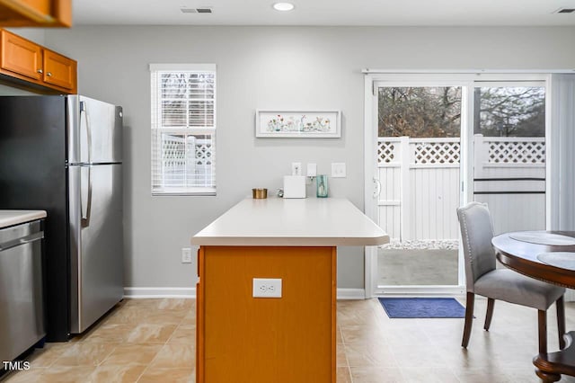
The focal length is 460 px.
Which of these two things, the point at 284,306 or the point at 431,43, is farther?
the point at 431,43

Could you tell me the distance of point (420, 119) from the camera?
420 centimetres

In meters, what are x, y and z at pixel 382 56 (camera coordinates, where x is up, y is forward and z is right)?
(1.19, 4.03, 0.83)

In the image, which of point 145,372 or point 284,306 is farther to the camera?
point 145,372

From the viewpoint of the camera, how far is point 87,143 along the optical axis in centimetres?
314

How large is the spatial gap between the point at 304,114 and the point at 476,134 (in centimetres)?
157

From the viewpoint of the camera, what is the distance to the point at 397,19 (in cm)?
381

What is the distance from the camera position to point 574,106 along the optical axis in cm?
398

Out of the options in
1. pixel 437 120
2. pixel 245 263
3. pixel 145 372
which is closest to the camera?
pixel 245 263

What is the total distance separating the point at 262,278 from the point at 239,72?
2.61 meters

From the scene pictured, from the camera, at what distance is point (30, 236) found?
2787 millimetres

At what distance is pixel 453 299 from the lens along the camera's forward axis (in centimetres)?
404

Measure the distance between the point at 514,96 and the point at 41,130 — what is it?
3.84m

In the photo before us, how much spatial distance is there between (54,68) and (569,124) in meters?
4.31

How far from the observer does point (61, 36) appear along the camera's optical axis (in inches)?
157

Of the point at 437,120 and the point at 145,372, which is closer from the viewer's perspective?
the point at 145,372

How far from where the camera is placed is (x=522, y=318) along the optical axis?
3.52 metres

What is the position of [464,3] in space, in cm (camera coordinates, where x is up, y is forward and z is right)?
(140, 341, 132)

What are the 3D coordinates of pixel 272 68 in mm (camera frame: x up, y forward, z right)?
(1081, 4039, -131)

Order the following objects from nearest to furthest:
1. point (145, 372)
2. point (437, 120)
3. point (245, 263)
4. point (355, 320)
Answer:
point (245, 263)
point (145, 372)
point (355, 320)
point (437, 120)

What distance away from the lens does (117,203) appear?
3740mm

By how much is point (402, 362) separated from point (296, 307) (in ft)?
4.07

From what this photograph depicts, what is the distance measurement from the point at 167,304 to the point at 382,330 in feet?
5.96
